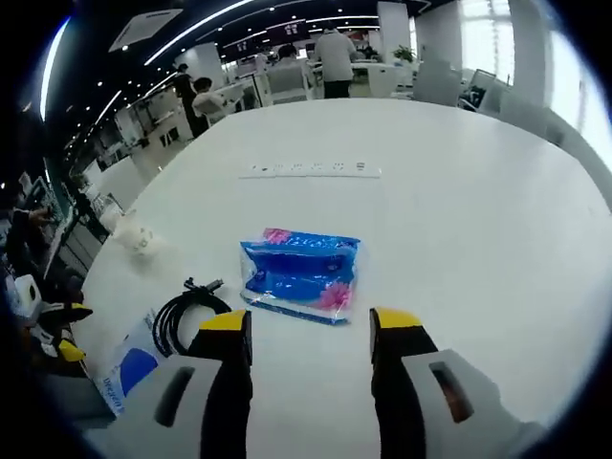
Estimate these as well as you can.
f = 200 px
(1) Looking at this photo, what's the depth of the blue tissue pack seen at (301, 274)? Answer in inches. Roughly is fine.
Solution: roughly 8 inches
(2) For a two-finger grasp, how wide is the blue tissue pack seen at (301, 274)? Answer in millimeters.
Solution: roughly 92 millimeters
